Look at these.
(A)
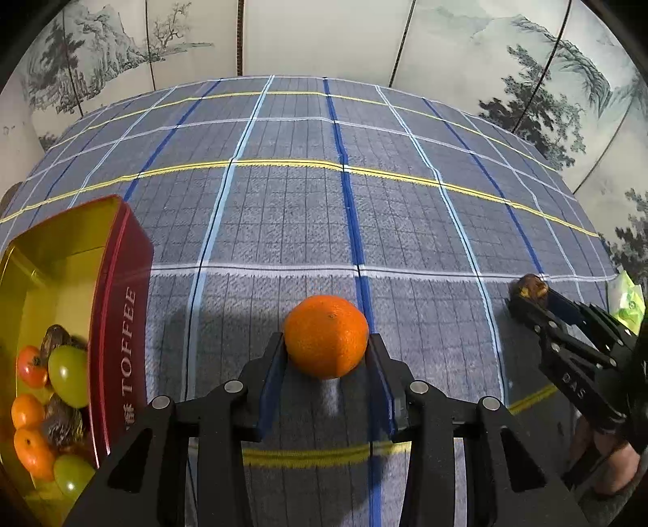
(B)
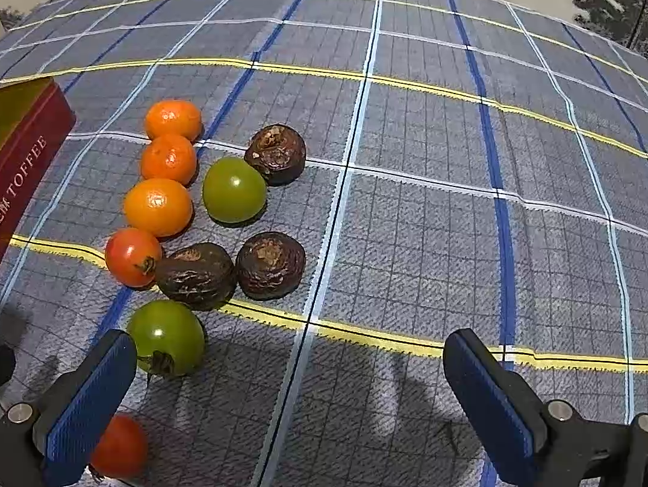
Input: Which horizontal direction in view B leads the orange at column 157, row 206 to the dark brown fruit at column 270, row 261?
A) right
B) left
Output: A) right
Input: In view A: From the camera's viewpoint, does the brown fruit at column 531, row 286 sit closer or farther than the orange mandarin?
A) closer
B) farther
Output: B) farther
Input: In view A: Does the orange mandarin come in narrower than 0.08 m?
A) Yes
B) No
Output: A) Yes
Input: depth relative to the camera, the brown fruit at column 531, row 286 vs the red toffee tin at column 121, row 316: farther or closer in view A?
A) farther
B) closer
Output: A) farther
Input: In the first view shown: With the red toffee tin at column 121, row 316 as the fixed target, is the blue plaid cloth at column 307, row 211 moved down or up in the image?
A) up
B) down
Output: B) down
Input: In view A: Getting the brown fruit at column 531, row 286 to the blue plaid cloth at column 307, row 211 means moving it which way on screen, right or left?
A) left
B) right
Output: A) left
